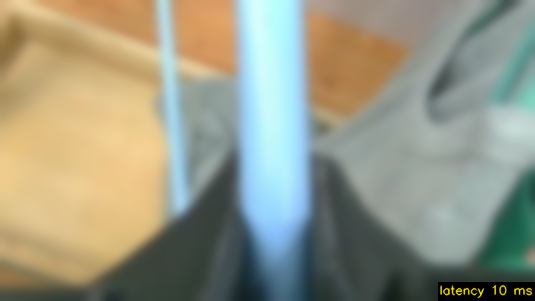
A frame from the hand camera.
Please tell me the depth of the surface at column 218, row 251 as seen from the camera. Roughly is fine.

approx. 4 in

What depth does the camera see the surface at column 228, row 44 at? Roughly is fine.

approx. 29 in

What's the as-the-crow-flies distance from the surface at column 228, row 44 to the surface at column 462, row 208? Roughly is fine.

approx. 23 in

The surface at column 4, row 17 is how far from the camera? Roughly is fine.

approx. 25 in

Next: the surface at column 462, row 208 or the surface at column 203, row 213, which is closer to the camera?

the surface at column 203, row 213

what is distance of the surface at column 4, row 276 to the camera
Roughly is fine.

approx. 23 in

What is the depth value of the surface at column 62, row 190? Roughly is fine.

approx. 25 in

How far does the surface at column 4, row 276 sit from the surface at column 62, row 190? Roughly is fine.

approx. 3 in

